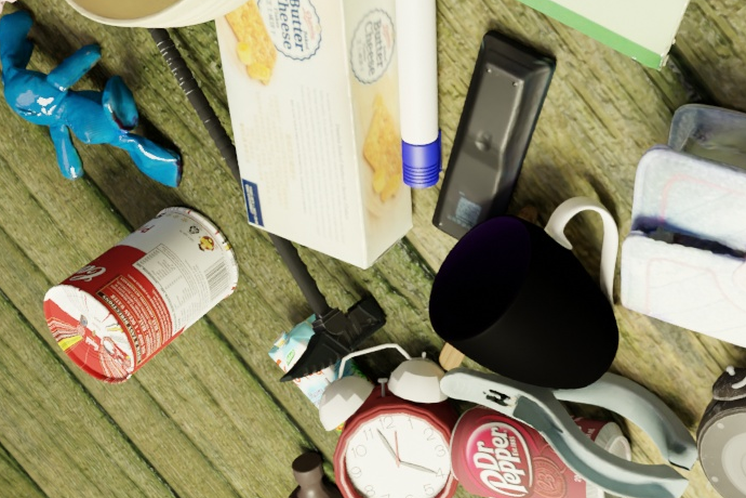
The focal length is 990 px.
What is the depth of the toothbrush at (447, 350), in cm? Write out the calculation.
Edge pixels: (532, 204), (445, 368)
Real size across the line of sight ≈ 12.4 cm
Apparent size = √((532 - 445)² + (368 - 204)²) = 186 px
Depth = focal length × real size / apparent size = 990 × 12.4 / 186 = 66.0 cm
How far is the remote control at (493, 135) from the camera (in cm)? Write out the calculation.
Edge pixels: (521, 42), (456, 238)
Real size across the line of sight ≈ 12.5 cm
Apparent size = √((521 - 456)² + (238 - 42)²) = 206 px
Depth = focal length × real size / apparent size = 990 × 12.5 / 206 = 60.1 cm
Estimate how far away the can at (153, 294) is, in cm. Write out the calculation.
Edge pixels: (61, 350), (225, 236)
Real size across the line of sight ≈ 15.3 cm
Apparent size = √((225 - 61)² + (350 - 236)²) = 200 px
Depth = focal length × real size / apparent size = 990 × 15.3 / 200 = 75.7 cm
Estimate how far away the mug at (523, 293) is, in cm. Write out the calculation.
Edge pixels: (571, 198), (571, 389)
Real size across the line of sight ≈ 11.4 cm
Apparent size = 389 - 198 = 191 px
Depth = focal length × real size / apparent size = 990 × 11.4 / 191 = 59.1 cm
